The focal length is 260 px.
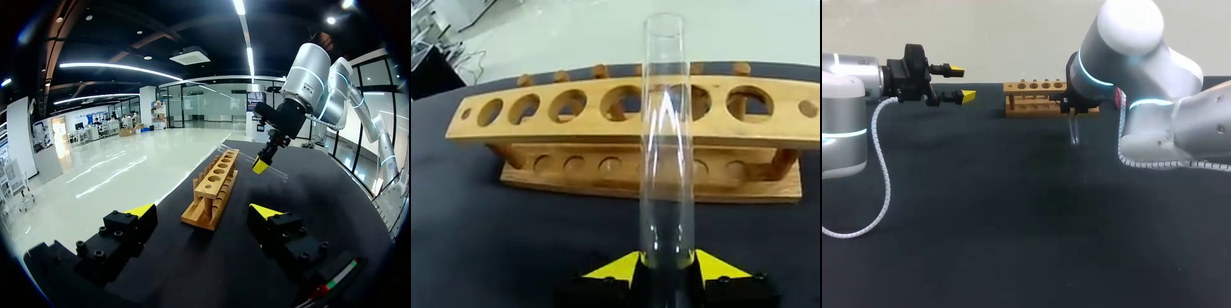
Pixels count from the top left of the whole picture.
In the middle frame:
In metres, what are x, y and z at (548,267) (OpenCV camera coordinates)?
(-0.054, 0.083, 0.179)

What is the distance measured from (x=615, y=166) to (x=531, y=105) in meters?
0.07

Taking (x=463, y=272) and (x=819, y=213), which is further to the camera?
(x=463, y=272)

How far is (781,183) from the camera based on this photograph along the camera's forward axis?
0.15 meters

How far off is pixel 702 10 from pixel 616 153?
1.88m

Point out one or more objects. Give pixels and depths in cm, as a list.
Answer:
- rack (624, 131): 11.3 cm
- test tube (667, 157): 9.6 cm

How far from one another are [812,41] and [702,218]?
182.3cm

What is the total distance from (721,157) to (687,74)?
0.09 meters

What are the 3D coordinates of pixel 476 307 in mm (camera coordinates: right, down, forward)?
(-131, 130, 178)

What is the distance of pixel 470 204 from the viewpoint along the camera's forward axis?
0.23 m

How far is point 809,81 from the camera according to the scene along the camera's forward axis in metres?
0.19

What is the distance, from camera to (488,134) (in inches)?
5.66

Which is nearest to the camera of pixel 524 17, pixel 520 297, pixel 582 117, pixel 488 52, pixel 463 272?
pixel 582 117

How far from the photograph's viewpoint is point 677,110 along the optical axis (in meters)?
0.10

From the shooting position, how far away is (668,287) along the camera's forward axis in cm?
8.7

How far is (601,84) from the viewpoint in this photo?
131mm

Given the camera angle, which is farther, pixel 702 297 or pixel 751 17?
pixel 751 17

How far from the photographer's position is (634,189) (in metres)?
0.18
